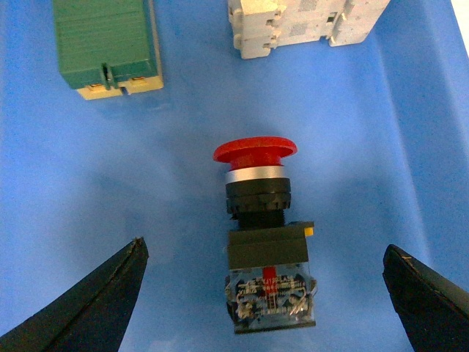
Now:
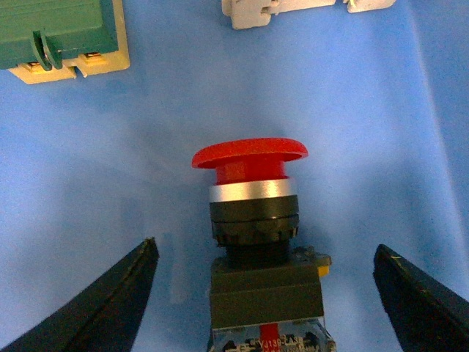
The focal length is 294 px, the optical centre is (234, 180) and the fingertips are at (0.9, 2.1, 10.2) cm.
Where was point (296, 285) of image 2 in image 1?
[288, 240]
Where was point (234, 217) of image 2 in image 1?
[243, 192]
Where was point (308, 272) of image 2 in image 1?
[297, 231]
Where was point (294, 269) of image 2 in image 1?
[287, 229]
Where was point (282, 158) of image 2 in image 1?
[278, 152]
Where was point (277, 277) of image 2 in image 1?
[275, 234]
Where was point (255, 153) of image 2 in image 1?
[259, 146]
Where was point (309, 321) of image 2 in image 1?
[298, 265]
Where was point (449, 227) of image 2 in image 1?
[410, 213]
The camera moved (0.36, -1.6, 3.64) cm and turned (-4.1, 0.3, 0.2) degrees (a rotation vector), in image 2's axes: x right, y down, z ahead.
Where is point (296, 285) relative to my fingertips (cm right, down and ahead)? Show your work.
Match in image 1: (288, 240)
Lens distortion: small
Without the rotation = (288, 240) rotated by (4.1, -0.3, -0.2) degrees = (286, 218)
Shift in y = 218 − 285 = -67 px
Pixels from centre = 218 − 180 = 38 px
Depth = (focal length × move down − pixels from centre × move ahead) / shift = (294 × (-1.6) − 38 × 3.64) / (-67) = (-470.4 − 138.32) / (-67) = -608.72 / (-67) = 9.1 cm
Right of the camera = (x − centre x) × depth / focal length = (296 − 234) × 9.1 / 294 = 1.9 cm
Down from the camera = (y − centre y) × depth / focal length = (285 − 180) × 9.1 / 294 = 3.2 cm
From the fingertips = (right, down, depth) − fingertips = (1.9, 3.2, 9.1) − (0.9, 2.1, 10.2) = (1.0, 1.1, -1.1) cm
Between the fingers? yes
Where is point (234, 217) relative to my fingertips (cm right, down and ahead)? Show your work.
Match in image 1: (243, 192)
Lens distortion: small
Without the rotation = (243, 192) rotated by (4.1, -0.3, -0.2) degrees = (241, 171)
Shift in y = 171 − 217 = -46 px
Pixels from centre = 171 − 180 = -9 px
Depth = (focal length × move down − pixels from centre × move ahead) / shift = (294 × (-1.6) − (-9) × 3.64) / (-46) = (-470.4 − (-32.76)) / (-46) = -437.64 / (-46) = 9.5 cm
Right of the camera = (x − centre x) × depth / focal length = (234 − 234) × 9.5 / 294 = 0.0 cm
Down from the camera = (y − centre y) × depth / focal length = (217 − 180) × 9.5 / 294 = 1.2 cm
From the fingertips = (right, down, depth) − fingertips = (0.0, 1.2, 9.5) − (0.9, 2.1, 10.2) = (-0.9, -0.9, -0.7) cm
Between the fingers? maybe
